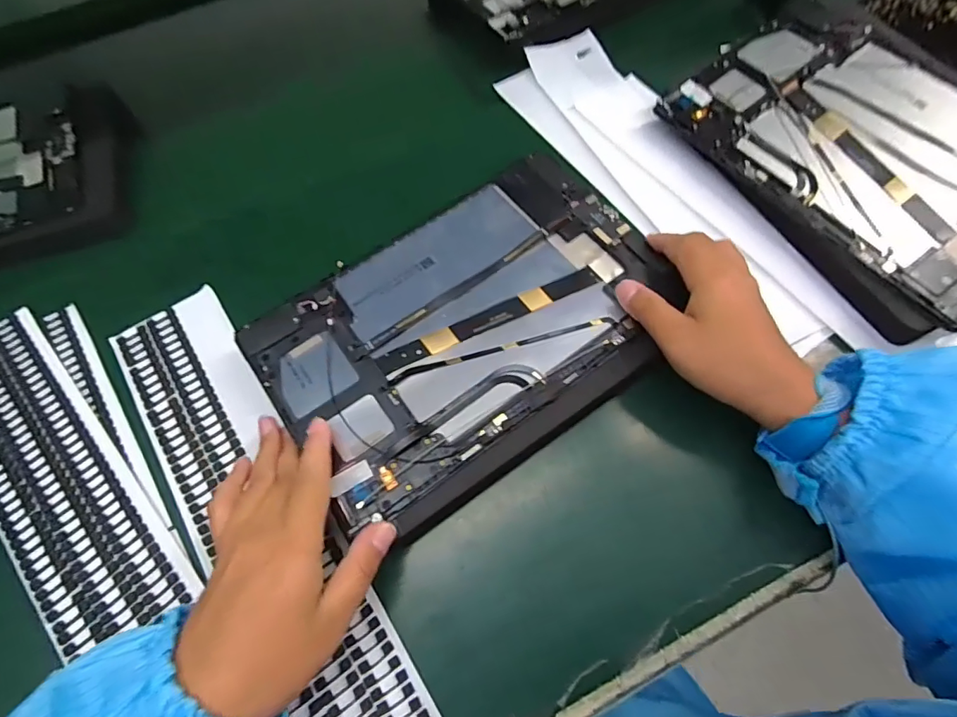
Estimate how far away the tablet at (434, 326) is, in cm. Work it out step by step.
Endpoints: (295, 439), (638, 231)
Actual span ≈ 24.1 cm
Span in the image = √((638 - 295)² + (439 - 231)²) = 401 px
Focal length ≈ 500 px
Distance = focal length · actual span / span in the image = 500 · 24.1 / 401 = 30.0 cm
